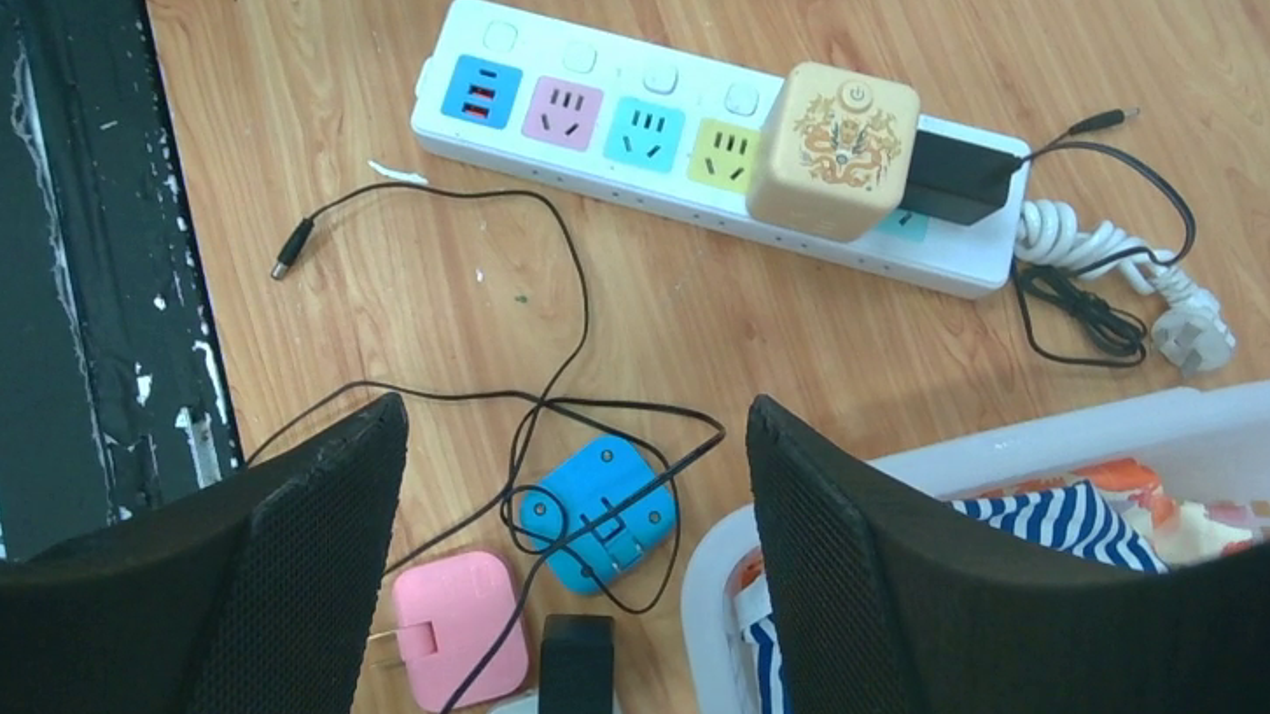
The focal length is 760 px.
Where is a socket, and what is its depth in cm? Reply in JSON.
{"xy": [564, 100], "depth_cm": 37.3}
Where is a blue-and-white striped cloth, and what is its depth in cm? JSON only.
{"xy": [1062, 518], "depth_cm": 29.3}
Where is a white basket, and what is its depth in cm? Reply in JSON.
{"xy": [1248, 445], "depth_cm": 28.5}
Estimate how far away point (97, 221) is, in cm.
39.5
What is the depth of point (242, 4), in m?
0.417
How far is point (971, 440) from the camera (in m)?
0.271
